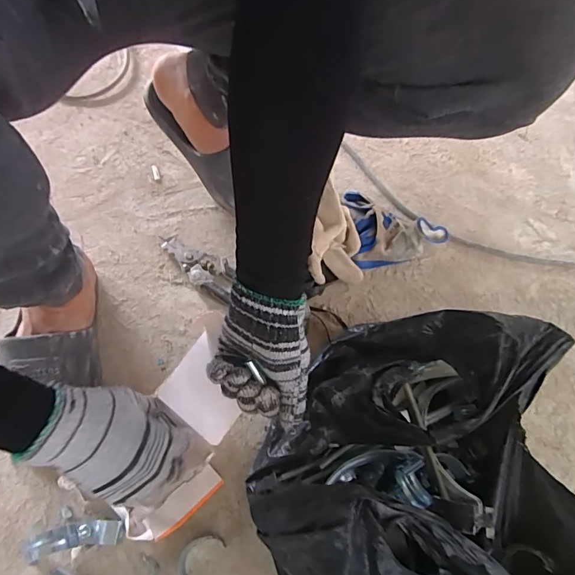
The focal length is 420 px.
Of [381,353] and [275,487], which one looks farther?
[381,353]

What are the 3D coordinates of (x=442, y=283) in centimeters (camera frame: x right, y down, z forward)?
(23.2, -0.3, 63.9)

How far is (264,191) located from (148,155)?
0.44 meters

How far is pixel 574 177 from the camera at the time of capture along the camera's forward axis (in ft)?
2.50

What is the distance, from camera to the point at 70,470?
37.0cm

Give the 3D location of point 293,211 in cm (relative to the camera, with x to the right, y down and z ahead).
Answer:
(0.5, -6.4, 38.1)

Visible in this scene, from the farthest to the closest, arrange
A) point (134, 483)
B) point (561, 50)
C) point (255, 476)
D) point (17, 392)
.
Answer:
point (255, 476) → point (134, 483) → point (17, 392) → point (561, 50)

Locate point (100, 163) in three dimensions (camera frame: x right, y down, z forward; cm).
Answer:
(-31.3, -20.3, 73.2)

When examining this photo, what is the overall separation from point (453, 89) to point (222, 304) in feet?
1.24

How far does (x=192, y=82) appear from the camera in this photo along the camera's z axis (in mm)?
564

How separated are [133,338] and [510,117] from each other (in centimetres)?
48.6

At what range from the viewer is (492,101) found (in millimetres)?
333

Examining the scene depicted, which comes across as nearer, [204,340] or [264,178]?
[264,178]

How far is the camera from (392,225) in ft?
2.17

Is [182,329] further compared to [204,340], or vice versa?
[182,329]

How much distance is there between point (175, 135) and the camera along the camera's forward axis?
0.66 meters

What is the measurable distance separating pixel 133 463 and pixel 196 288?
27.7 centimetres

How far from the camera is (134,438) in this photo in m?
0.39

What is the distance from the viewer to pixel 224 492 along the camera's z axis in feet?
1.54

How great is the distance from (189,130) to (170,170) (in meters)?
0.12

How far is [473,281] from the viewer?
636 millimetres

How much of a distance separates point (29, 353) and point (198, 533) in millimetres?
285

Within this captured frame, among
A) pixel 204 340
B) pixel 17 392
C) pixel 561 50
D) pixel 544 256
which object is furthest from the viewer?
pixel 544 256
